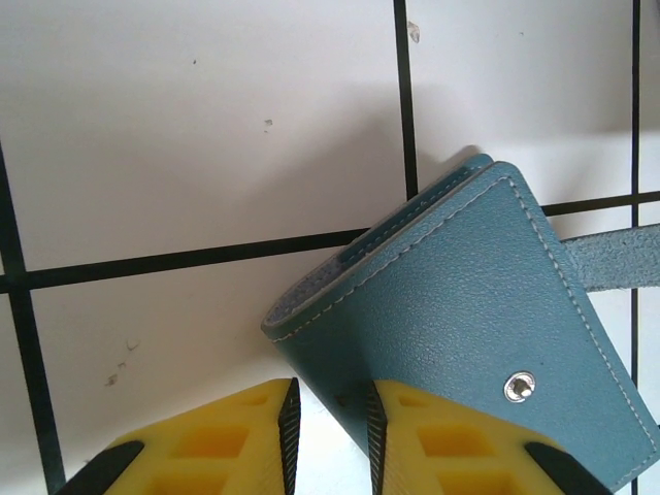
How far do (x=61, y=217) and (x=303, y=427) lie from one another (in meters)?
0.08

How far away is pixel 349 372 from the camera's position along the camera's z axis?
9.2 cm

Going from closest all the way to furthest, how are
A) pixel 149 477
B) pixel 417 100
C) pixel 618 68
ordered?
1. pixel 149 477
2. pixel 417 100
3. pixel 618 68

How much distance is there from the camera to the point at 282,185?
10.6 cm

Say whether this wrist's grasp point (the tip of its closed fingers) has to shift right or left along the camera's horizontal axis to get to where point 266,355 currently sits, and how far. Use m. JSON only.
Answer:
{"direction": "left", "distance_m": 0.018}

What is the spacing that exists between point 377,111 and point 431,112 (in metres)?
0.02

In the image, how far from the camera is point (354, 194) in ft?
0.37

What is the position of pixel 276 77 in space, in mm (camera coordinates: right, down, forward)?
(-13, -44, 103)

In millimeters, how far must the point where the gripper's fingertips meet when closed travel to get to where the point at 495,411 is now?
41

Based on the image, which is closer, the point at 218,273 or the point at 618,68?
the point at 218,273

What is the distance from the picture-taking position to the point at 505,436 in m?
0.06

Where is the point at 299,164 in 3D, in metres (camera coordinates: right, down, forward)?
(-0.007, -0.022, 0.107)

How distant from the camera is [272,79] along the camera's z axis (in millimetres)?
102

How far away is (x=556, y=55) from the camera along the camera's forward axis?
5.32 inches

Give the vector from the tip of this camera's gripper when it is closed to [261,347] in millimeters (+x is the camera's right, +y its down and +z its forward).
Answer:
(-19, -9, 14)

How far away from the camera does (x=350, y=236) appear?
0.374 feet

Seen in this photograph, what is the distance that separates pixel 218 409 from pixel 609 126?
0.16 metres

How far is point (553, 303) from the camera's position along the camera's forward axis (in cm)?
9.5

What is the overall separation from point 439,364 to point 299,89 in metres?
0.08

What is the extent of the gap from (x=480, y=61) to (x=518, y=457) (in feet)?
0.37

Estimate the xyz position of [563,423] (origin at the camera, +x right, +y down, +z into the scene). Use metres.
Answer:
(0.061, 0.045, 0.105)

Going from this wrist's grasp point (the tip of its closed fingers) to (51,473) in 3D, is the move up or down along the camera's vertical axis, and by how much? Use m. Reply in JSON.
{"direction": "down", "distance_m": 0.017}

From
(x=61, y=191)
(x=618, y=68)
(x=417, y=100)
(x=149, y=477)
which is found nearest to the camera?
(x=149, y=477)

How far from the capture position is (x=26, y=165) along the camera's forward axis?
86 millimetres
